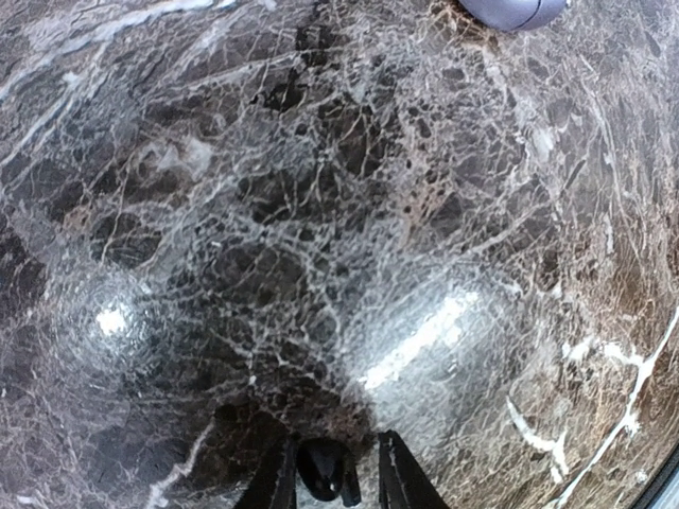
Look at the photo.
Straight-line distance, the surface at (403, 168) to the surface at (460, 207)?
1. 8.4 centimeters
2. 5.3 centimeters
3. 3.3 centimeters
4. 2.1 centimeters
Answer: 4
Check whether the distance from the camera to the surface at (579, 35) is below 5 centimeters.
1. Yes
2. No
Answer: 2
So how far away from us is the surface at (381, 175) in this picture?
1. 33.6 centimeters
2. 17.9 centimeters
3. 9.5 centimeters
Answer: 3
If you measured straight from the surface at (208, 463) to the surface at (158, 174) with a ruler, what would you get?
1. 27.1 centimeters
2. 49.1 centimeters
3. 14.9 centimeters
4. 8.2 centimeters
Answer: 4
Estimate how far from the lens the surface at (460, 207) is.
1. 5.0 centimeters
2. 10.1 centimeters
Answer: 2
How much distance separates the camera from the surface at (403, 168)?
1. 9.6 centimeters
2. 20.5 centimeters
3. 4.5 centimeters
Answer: 1
